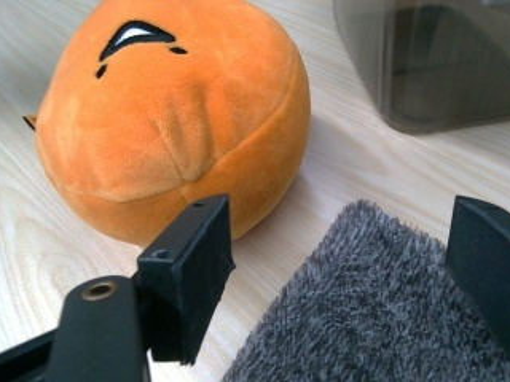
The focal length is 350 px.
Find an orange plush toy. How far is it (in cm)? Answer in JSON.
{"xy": [172, 120], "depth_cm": 11.8}
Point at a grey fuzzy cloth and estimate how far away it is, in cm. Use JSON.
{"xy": [370, 319], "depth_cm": 13.9}
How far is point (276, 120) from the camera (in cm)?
13.6
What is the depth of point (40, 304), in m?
0.169
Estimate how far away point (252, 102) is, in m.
0.131
